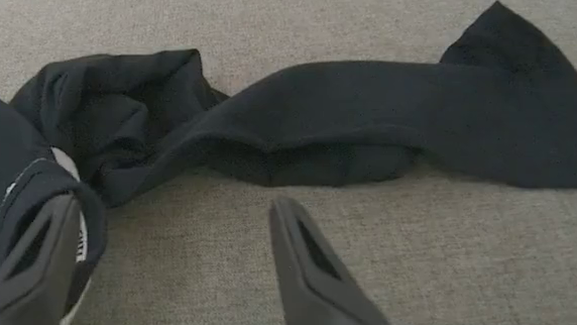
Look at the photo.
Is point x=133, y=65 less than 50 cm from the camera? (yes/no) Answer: yes
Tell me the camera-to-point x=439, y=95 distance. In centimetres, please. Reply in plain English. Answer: Somewhere near 22.7 cm.
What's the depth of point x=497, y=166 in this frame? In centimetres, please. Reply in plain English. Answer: That's 22.1 cm.
